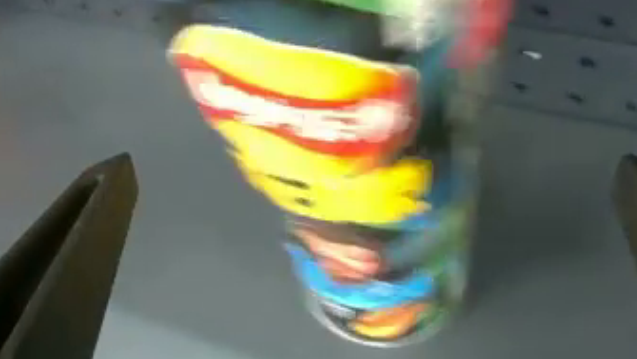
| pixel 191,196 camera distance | 30 centimetres |
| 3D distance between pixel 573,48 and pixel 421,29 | 20 centimetres |
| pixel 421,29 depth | 10 centimetres |
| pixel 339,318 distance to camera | 24 centimetres |
